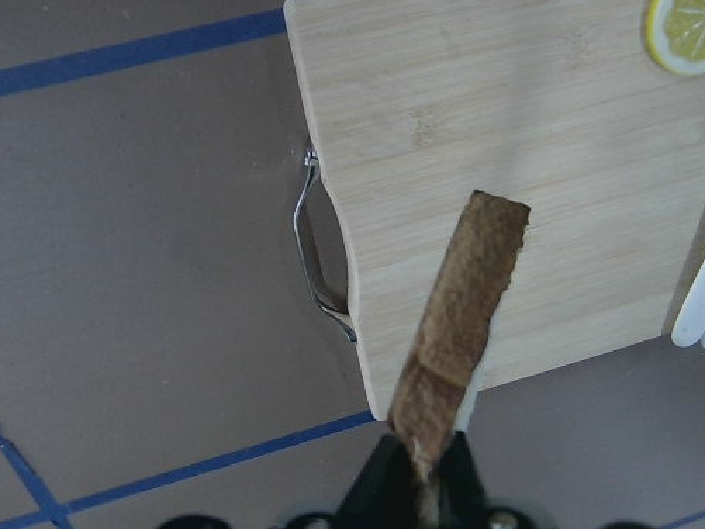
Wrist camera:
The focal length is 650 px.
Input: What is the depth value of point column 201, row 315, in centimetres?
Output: 33.3 cm.
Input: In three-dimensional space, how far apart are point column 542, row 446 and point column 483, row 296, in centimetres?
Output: 34.0 cm.
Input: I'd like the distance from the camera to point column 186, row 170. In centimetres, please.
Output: 29.0 cm.
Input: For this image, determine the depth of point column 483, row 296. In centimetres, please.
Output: 14.9 cm.
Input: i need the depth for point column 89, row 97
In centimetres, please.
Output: 26.4 cm.
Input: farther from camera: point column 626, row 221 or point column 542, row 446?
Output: Point column 542, row 446.
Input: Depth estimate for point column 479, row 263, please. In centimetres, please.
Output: 15.0 cm.
